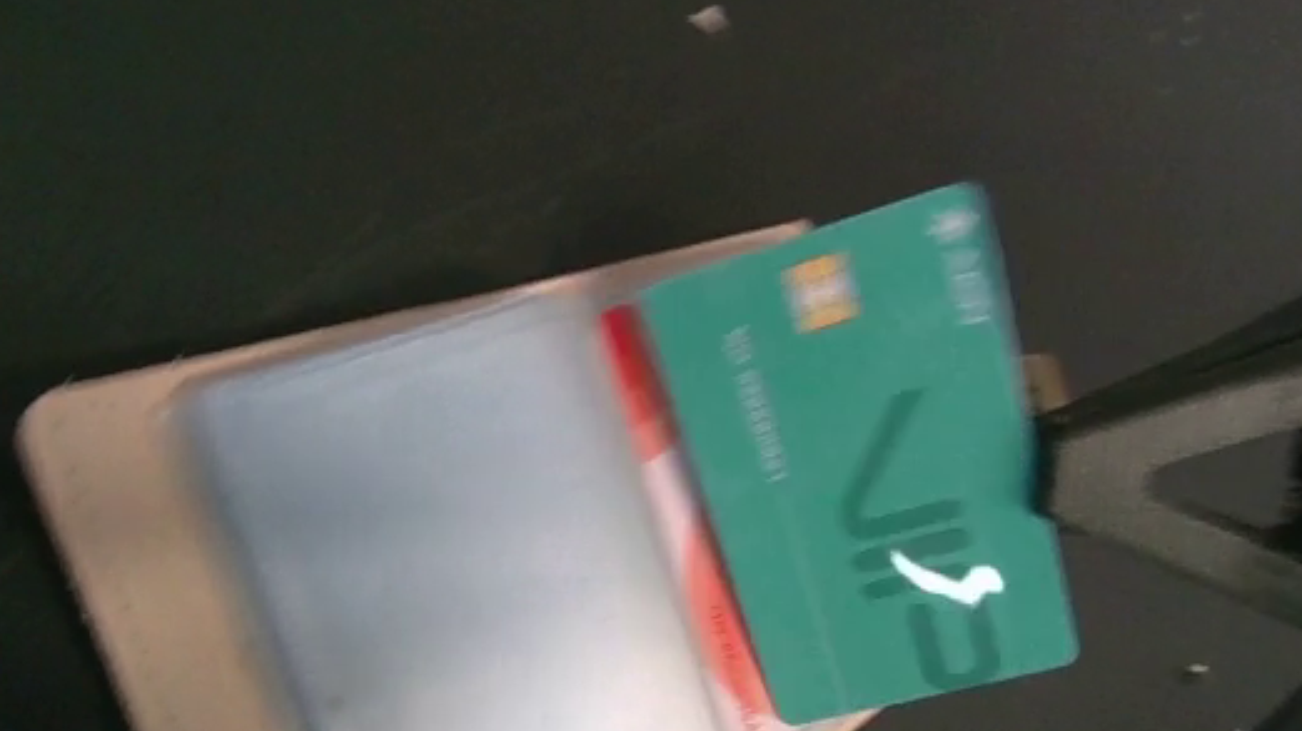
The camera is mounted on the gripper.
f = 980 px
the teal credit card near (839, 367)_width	5 cm
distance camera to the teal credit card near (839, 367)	16 cm
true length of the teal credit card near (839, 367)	8 cm
